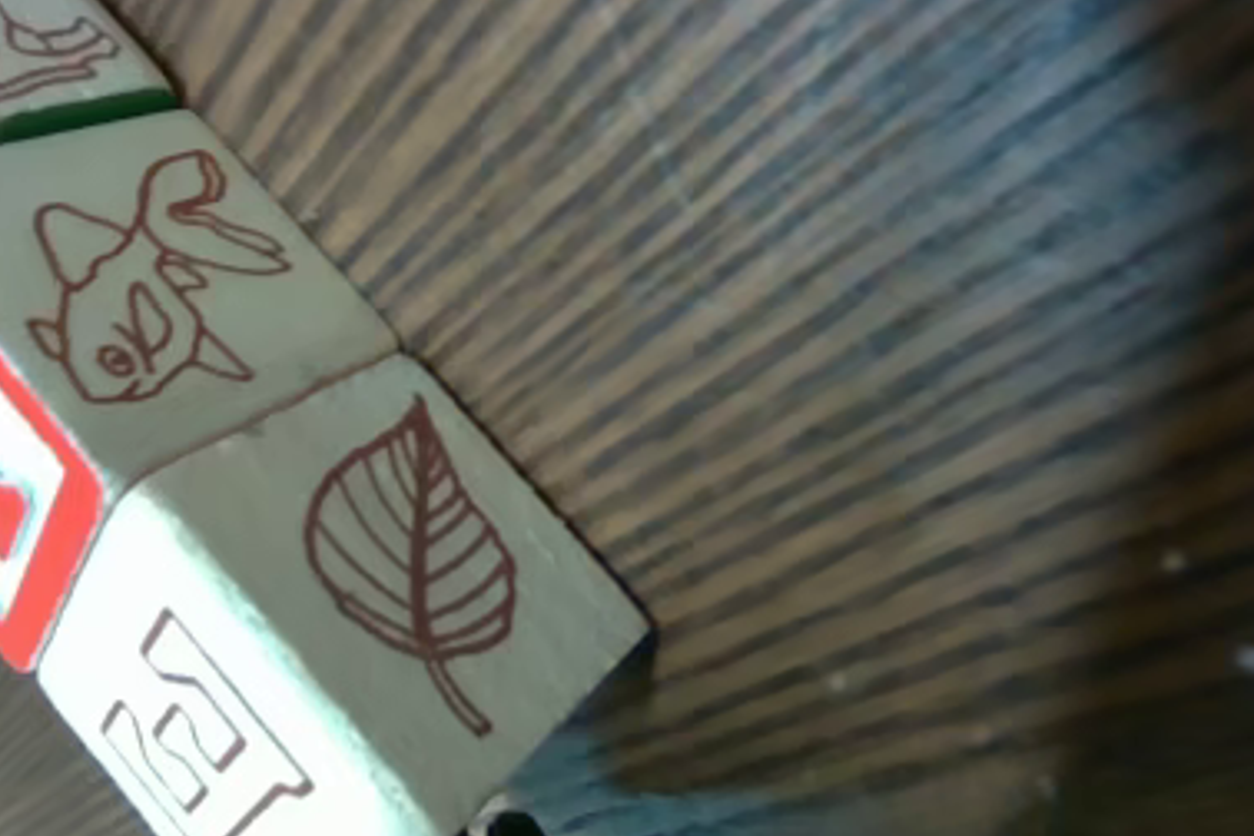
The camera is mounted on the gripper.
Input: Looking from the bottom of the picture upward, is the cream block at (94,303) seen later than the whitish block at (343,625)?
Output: yes
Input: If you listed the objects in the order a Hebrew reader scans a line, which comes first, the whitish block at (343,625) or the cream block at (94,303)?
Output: the whitish block
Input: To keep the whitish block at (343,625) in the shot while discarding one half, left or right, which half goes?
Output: right
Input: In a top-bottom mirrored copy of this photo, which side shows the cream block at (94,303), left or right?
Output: left
